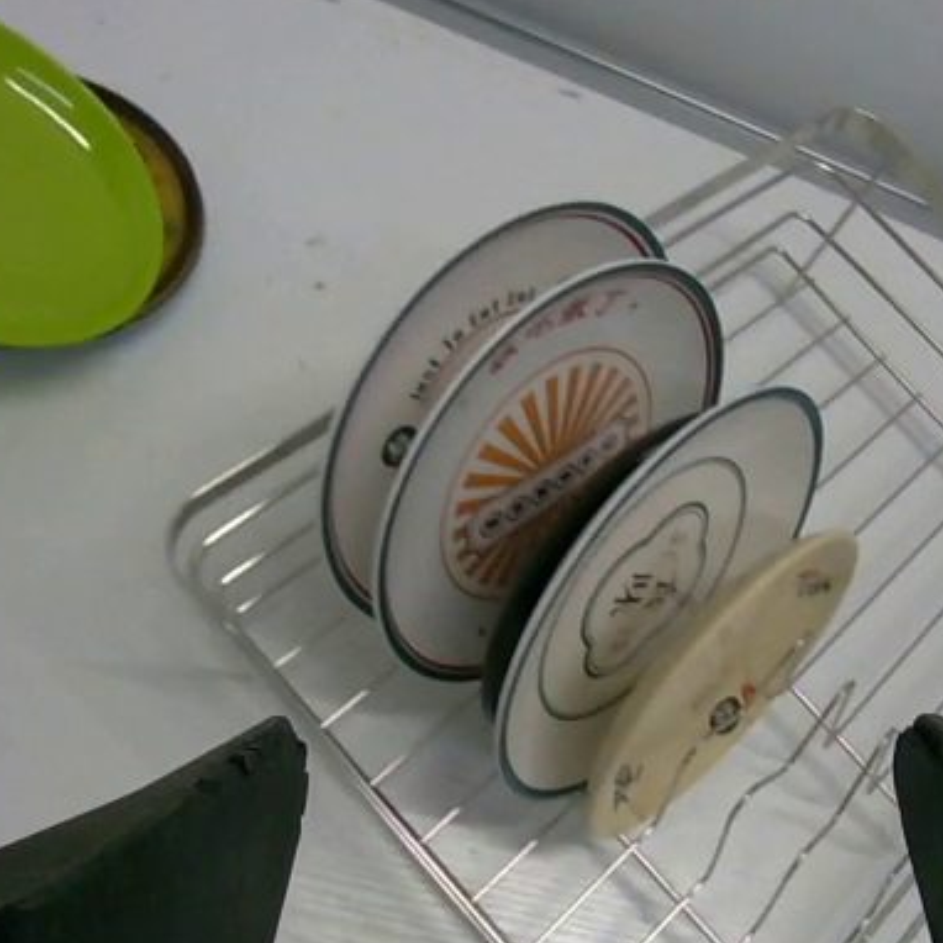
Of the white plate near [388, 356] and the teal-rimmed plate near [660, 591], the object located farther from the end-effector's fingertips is the teal-rimmed plate.
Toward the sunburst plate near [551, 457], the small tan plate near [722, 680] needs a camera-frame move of 6.4 cm left, 8.3 cm up and 0.7 cm back.
